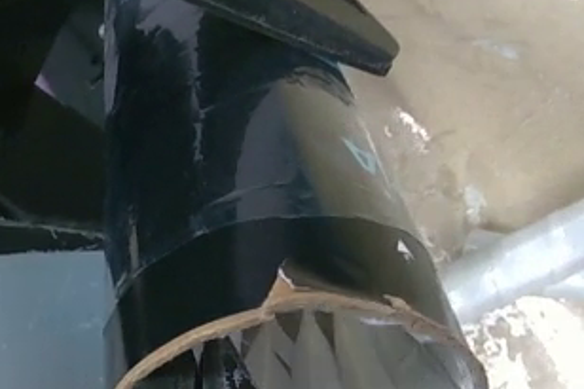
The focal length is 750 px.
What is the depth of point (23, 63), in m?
0.210
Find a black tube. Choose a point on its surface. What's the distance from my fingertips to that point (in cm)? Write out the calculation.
Where the fingertips would meet: at (201, 342), depth ≈ 14.9 cm
Black tube: at (255, 203), depth ≈ 12.6 cm
Forward = object depth - fingertip depth = 12.6 - 14.9 = -2.3 cm
Right of the fingertips ≈ 0.9 cm
Down from the fingertips ≈ -2.6 cm
Straight-line distance = √(forward² + right² + down²) = √((-2.3)² + 0.9² + (-2.6)²) = 3.6 cm
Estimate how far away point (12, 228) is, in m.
0.189
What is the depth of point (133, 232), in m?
0.139
